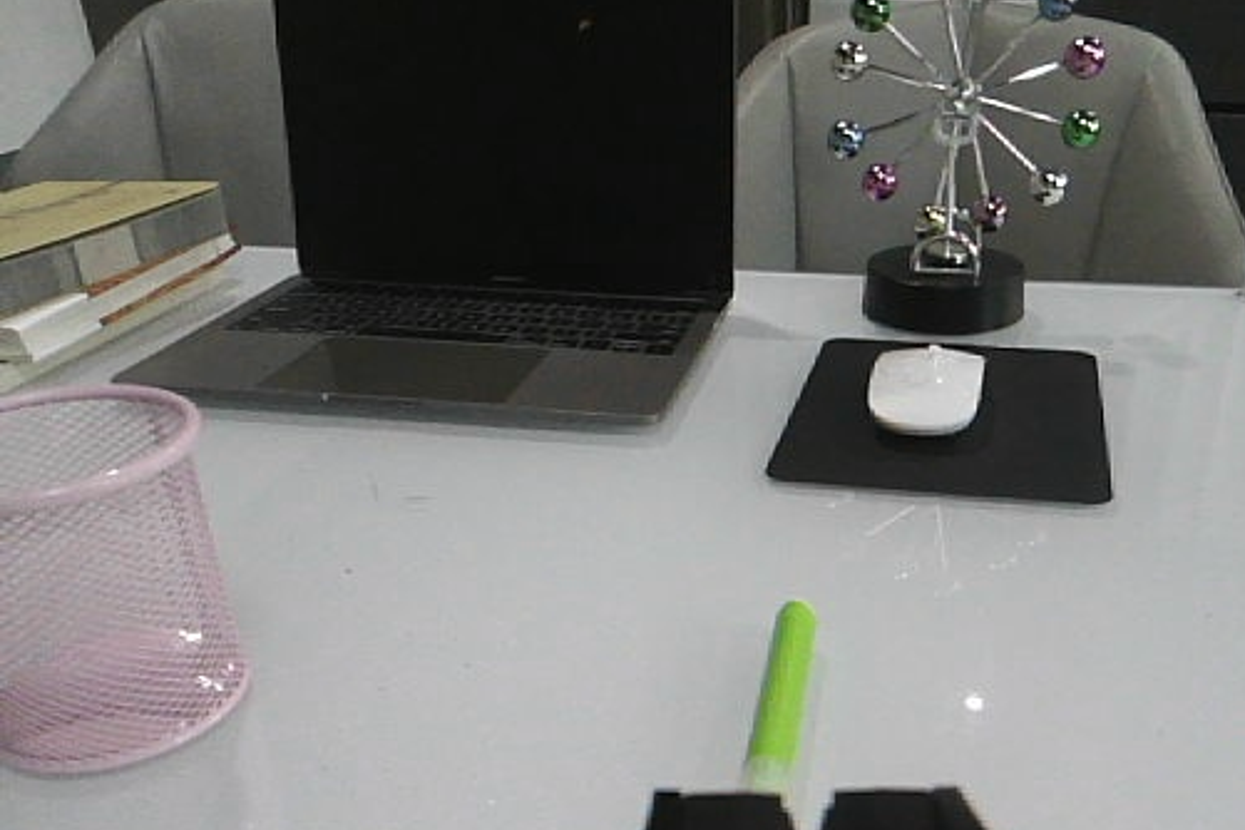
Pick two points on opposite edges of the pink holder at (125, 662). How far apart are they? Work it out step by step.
True span ~ 12.7 cm
Opposite edges: (124, 386), (124, 764)
Span in the image = 764 - 386 = 378 px
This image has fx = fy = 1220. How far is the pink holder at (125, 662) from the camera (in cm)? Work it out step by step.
Distance from the camera = focal length * true span / span in the image = 1220 * 12.7 / 378 = 41.0 cm
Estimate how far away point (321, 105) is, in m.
0.801
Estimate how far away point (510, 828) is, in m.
0.372
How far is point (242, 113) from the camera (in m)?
1.176
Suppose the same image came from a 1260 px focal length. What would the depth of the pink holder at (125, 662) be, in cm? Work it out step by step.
Distance from the camera = focal length * true span / span in the image = 1260 * 12.7 / 378 = 42.3 cm
